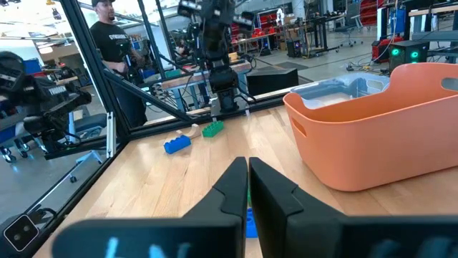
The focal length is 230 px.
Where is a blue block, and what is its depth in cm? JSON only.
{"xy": [179, 143], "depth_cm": 59.5}
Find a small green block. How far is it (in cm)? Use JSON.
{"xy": [210, 131], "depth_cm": 62.9}
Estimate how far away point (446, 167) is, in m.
0.31
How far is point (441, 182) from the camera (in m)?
0.30
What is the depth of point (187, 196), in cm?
40.0
